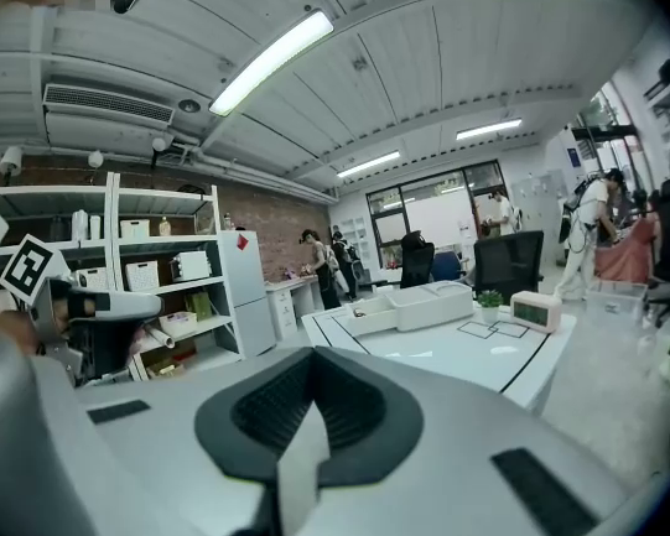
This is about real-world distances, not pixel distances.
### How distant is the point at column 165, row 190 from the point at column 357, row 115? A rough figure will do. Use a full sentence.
Going straight from the point at column 357, row 115 to the point at column 165, row 190 covers 9 ft.

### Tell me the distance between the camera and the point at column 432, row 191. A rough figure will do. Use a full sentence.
Along the camera's viewing axis, the point at column 432, row 191 is 12 ft out.

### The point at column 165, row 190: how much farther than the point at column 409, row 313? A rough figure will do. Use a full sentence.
Compared with the point at column 409, row 313, the point at column 165, row 190 is farther from the lens by 4 ft.

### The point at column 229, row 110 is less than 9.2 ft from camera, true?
yes

